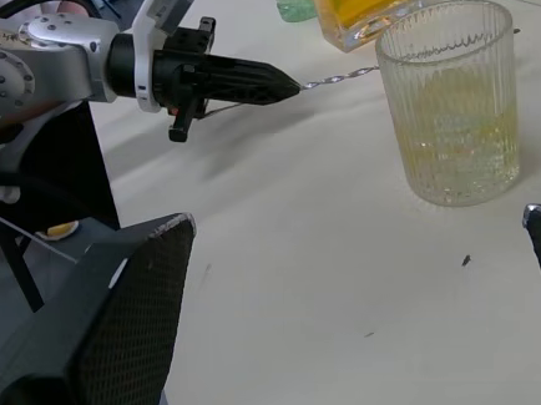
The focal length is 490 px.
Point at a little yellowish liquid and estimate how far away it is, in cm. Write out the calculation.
Location: (456, 136)
Edges: (399, 145), (517, 128)
Apparent size = √((517 − 399)² + (145 − 128)²) = 119 px
True size ≈ 6.4 cm
Distance from the camera = focal length × true size / apparent size = 490 × 6.4 / 119 = 26.4 cm
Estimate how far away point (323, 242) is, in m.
0.293
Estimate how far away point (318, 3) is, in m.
0.466
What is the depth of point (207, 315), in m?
0.277
